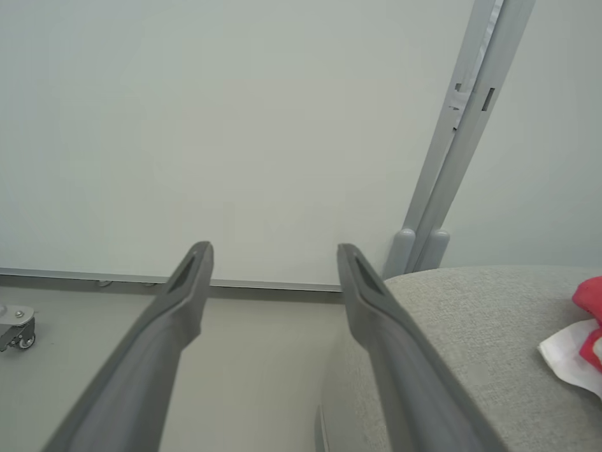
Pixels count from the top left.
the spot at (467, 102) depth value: 52.0 cm
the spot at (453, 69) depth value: 48.2 cm
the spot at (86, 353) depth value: 55.4 cm
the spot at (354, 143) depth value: 52.7 cm
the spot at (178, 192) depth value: 54.3 cm
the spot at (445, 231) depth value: 63.2 cm
